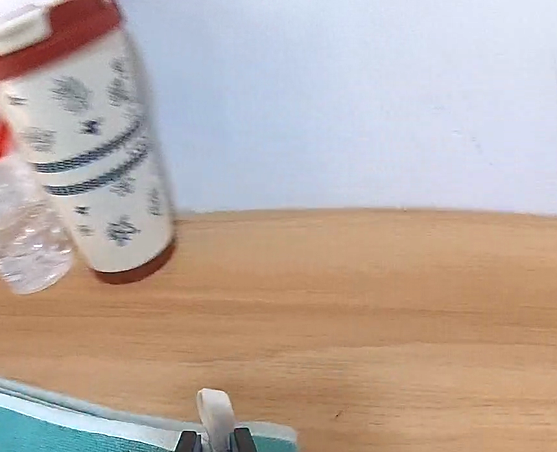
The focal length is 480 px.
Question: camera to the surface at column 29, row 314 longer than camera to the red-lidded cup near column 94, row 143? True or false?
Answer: true

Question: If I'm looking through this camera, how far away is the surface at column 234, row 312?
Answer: 0.292 metres

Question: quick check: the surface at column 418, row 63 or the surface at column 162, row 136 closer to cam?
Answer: the surface at column 418, row 63

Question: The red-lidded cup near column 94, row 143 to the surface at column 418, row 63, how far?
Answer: 0.194 metres

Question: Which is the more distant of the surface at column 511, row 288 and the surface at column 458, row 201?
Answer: the surface at column 458, row 201

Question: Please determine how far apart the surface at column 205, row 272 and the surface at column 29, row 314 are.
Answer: 0.135 metres

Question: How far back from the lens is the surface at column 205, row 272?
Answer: 0.324 metres

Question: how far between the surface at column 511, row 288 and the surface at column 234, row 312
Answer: 0.175 metres

